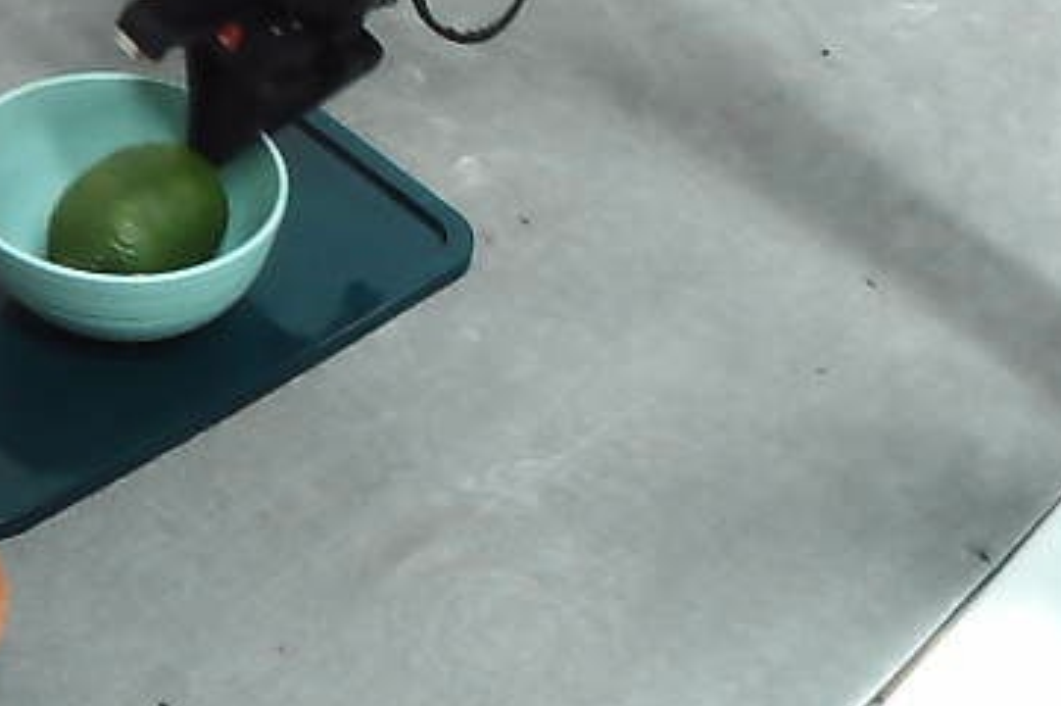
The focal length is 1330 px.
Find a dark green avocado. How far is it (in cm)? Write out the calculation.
Position in the image: (136, 210)
Opposite edges: (54, 207), (227, 207)
Size in pixels = 227 − 54 = 173 px
Physical size ≈ 6.3 cm
Depth = focal length × physical size ÷ size in pixels = 1330 × 6.3 ÷ 173 = 48.4 cm
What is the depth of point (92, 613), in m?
0.439
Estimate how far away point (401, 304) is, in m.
0.556
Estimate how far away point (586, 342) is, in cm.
56.5
